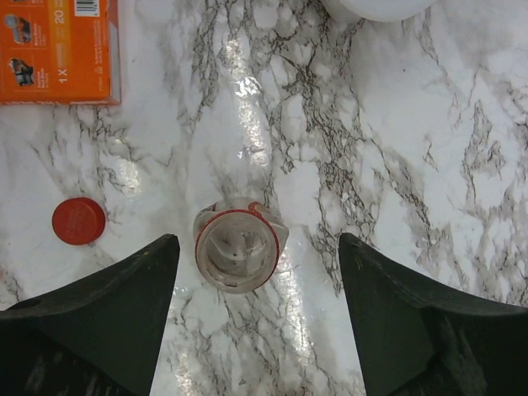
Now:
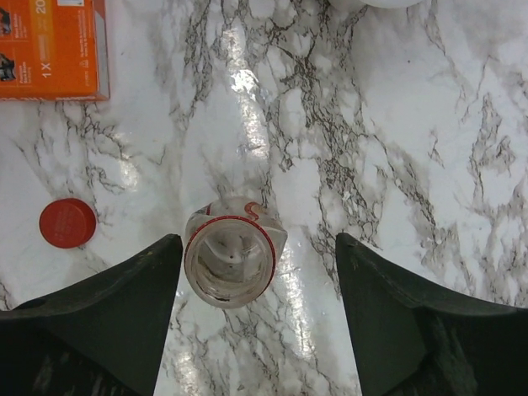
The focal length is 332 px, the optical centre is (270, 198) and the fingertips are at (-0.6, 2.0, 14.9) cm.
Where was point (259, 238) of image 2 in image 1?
[264, 231]
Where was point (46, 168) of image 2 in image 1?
[59, 168]
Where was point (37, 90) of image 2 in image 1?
[53, 94]
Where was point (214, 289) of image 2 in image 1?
[222, 277]
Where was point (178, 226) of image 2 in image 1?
[183, 225]
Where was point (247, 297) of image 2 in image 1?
[253, 283]
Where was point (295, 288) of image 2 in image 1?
[295, 285]
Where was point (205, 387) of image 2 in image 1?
[208, 381]
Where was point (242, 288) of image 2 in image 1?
[247, 278]
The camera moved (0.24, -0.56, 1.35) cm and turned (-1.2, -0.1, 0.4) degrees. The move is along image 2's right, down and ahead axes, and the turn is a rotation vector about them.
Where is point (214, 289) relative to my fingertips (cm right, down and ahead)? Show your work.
In image 1: (222, 277)
Lens distortion: small
Without the rotation = (222, 277) rotated by (1.2, 0.1, -0.4) degrees = (223, 270)
Parallax in y = 270 - 289 = -19 px
Pixels from centre = 270 - 198 = 72 px
Depth = (focal length * move down - pixels from centre * move ahead) / parallax = (332 * (-0.56) - 72 * 1.35) / (-19) = (-185.92 - 97.2) / (-19) = -283.12 / (-19) = 14.9 cm
Right of the camera = (x - centre x) * depth / focal length = (214 - 270) * 14.9 / 332 = -2.5 cm
Down from the camera = (y - centre y) * depth / focal length = (289 - 198) * 14.9 / 332 = 4.1 cm
From the fingertips = (right, down, depth) - fingertips = (-2.5, 4.1, 14.9) - (-0.6, 2.0, 14.9) = (-1.9, 2.1, 0.0) cm
Between the fingers? maybe
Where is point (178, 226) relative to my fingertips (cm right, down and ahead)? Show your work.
In image 1: (183, 225)
Lens distortion: small
Without the rotation = (183, 225) rotated by (1.2, 0.1, -0.4) degrees = (184, 219)
Parallax in y = 219 - 226 = -7 px, too small to triangulate
Depth ≈ 27.7 cm
Right of the camera = (x - centre x) * depth / focal length = (178 - 270) * 27.7 / 332 = -7.7 cm
Down from the camera = (y - centre y) * depth / focal length = (226 - 198) * 27.7 / 332 = 2.3 cm
From the fingertips = (right, down, depth) - fingertips = (-7.7, 2.3, 27.7) - (-0.6, 2.0, 14.9) = (-7.1, 0.3, 12.8) cm
Between the fingers? no
